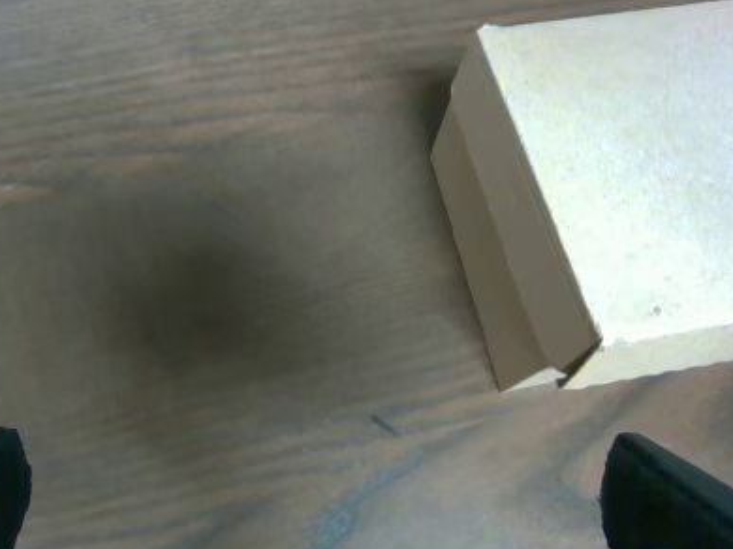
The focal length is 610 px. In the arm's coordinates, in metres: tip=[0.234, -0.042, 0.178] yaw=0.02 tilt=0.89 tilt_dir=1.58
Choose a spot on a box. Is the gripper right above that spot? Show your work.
Box: pixel (668, 151)
Spot straight below the gripper: (294, 507)
Gap right in the image ≈ 0.137 m
Gap up in the image ≈ 0.120 m
Image right, in the arm's axes = (cos(yaw), sin(yaw)) = (cos(0.02), sin(0.02)) = (1.000, 0.020)
Image up, in the arm's axes = (-sin(yaw), cos(yaw)) = (-0.020, 1.000)
Move = gap right × image right + gap up × image up = 0.137 × (1.000, 0.020) + 0.120 × (-0.020, 1.000) = (0.135, 0.123) m
Goal = tip + move = (0.234, -0.042) + (0.135, 0.123) = (0.369, 0.081) m
Distance to move = √(0.135² + 0.123²) = 0.183 m
Lined up (within 0.02 m)? 0.183 ≥ 0.02, so no
